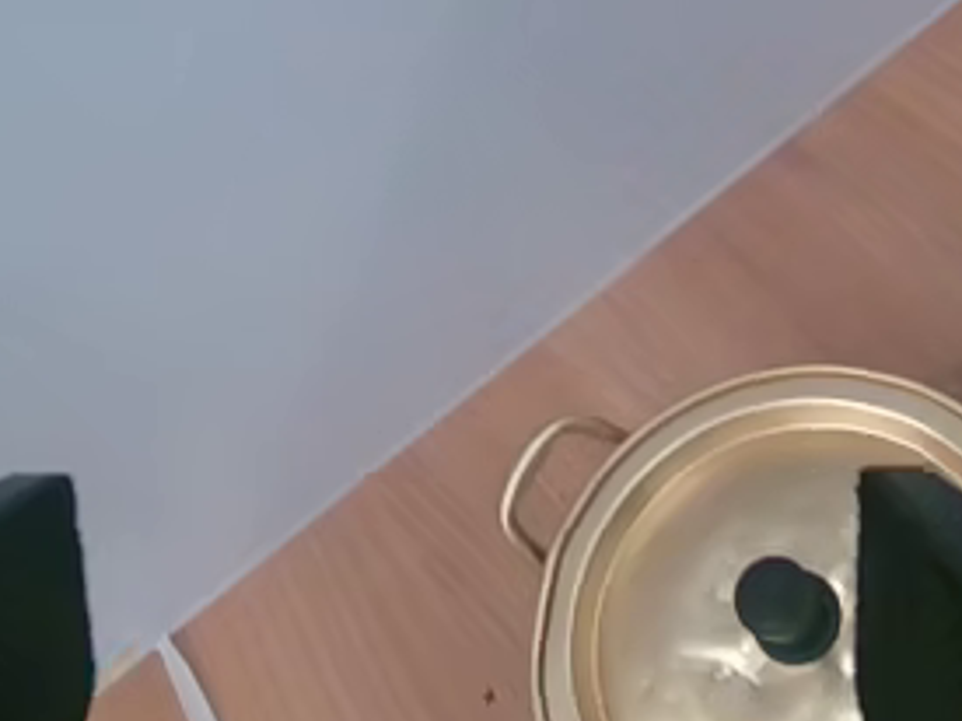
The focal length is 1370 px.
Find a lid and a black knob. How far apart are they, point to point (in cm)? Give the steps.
Lid: at (701, 715), depth ~ 40.5 cm
Black knob: at (785, 603), depth ~ 38.5 cm
Offset across the image ~ 4.6 cm
Depth offset = 40.5 - 38.5 = 2.0 cm
Straight-line distance = sqrt(offset across the image**2 + depth offset**2) = sqrt(4.6**2 + 2.0**2) = 5.0 cm
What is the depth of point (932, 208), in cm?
55.6
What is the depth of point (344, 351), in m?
0.54
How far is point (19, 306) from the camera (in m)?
0.44
